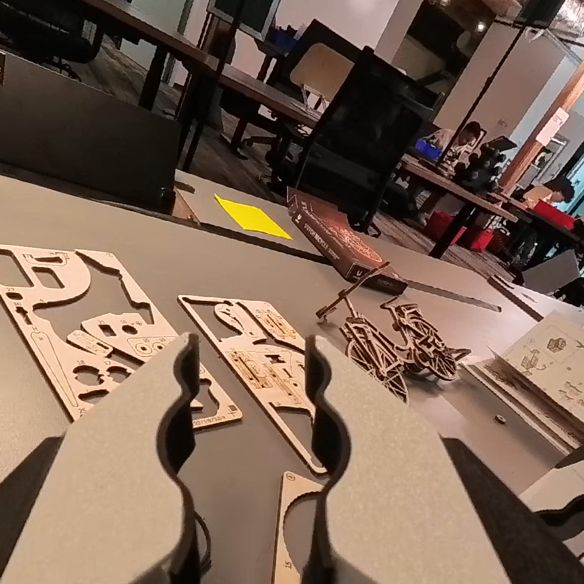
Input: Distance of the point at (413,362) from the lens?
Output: 40.7 cm.
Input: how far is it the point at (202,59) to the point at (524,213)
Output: 374.6 cm.
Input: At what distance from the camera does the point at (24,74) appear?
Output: 47.6 cm.
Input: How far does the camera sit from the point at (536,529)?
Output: 7.2 cm.
